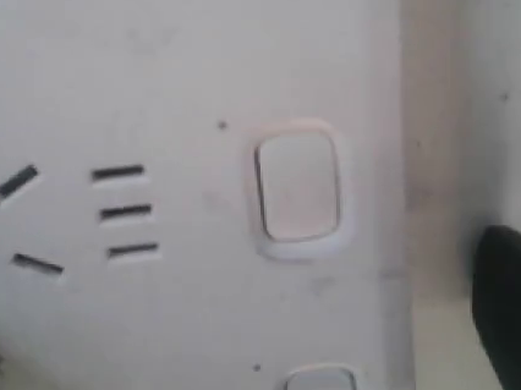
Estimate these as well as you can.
alignment move for the strip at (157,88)?
A) 13 millimetres to the left / 46 millimetres up
B) 13 millimetres to the left / 46 millimetres down
A
Is the switch inside 28 millimetres of the manipulator's finger tips?
A) Yes
B) No
B
